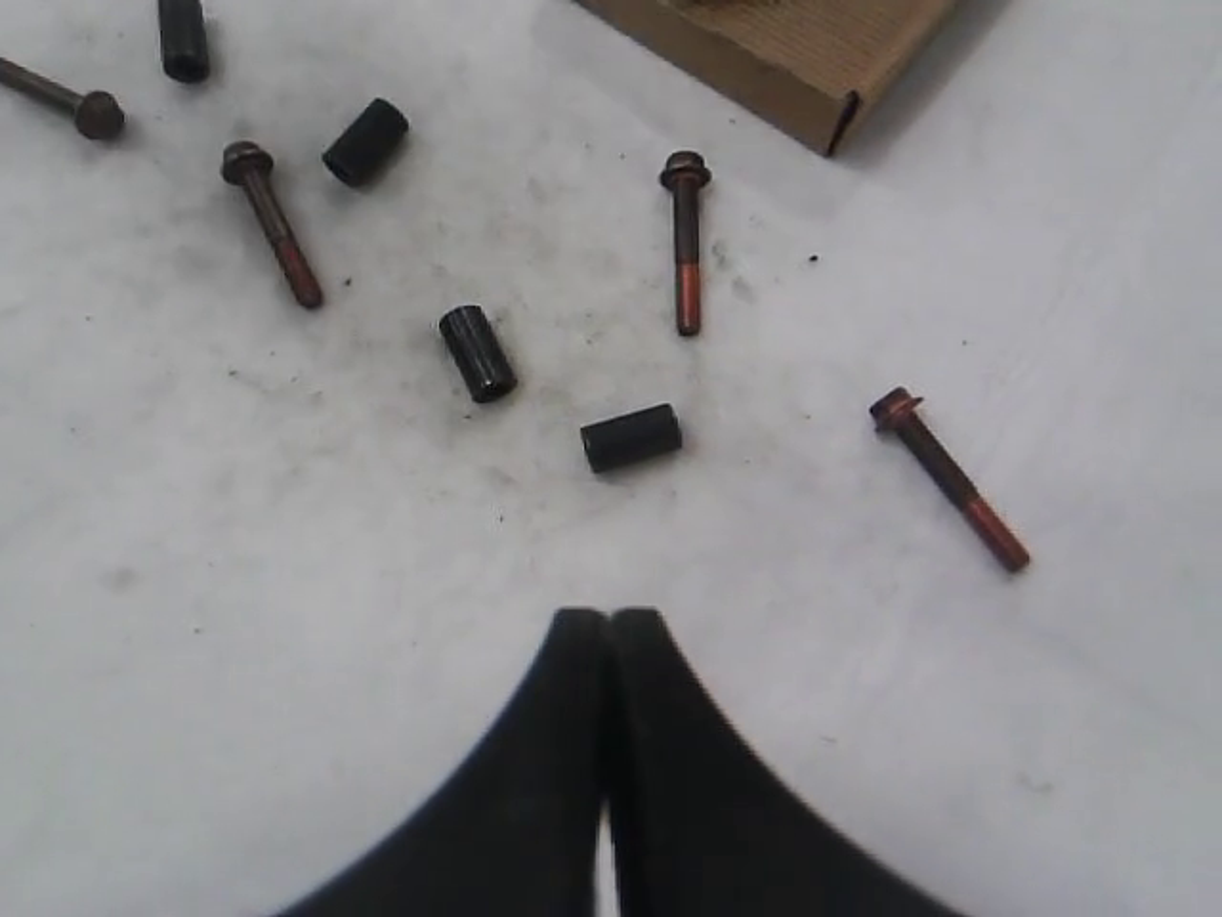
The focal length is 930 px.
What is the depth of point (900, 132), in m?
0.391
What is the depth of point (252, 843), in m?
0.306
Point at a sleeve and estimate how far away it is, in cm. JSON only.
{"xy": [631, 436], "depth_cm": 33.5}
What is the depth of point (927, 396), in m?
0.354
